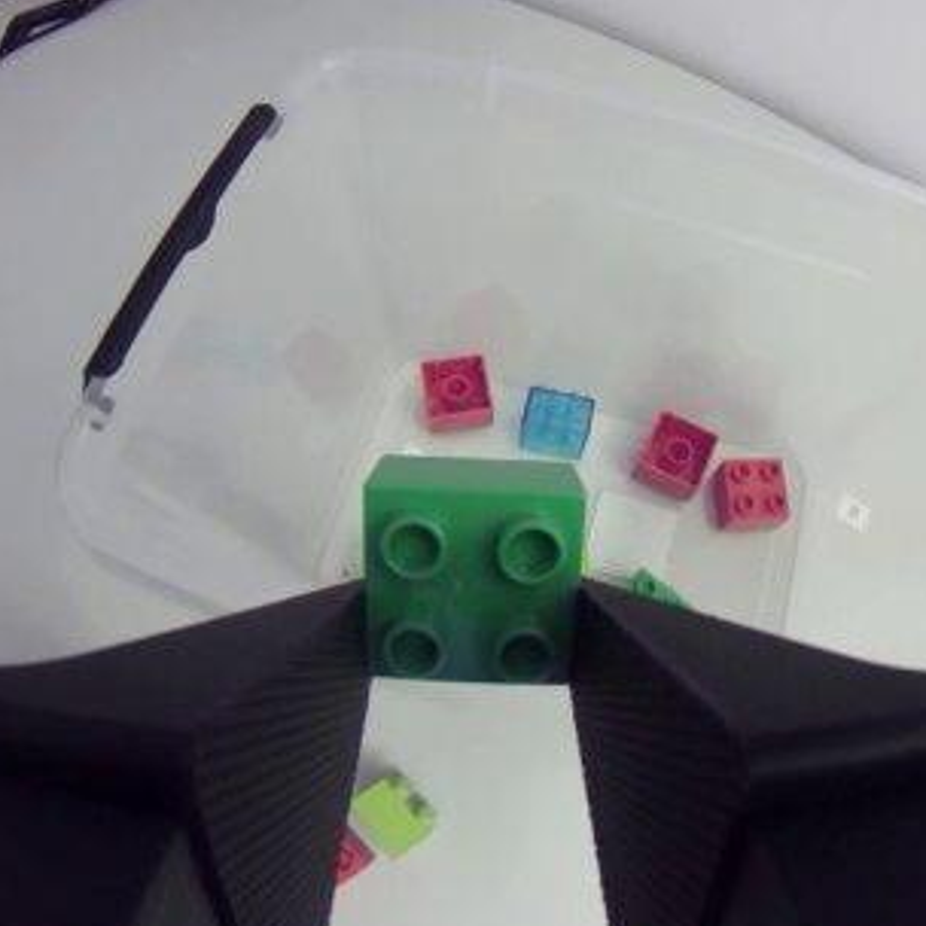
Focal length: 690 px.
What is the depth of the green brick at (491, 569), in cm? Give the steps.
True size ≈ 3.0 cm
Edge pixels: (367, 569), (577, 569)
Apparent size = 577 - 367 = 210 px
Depth = focal length * true size / apparent size = 690 * 3.0 / 210 = 9.9 cm
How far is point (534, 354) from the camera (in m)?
0.332
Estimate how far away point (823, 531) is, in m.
0.325
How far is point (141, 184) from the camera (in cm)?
43.9
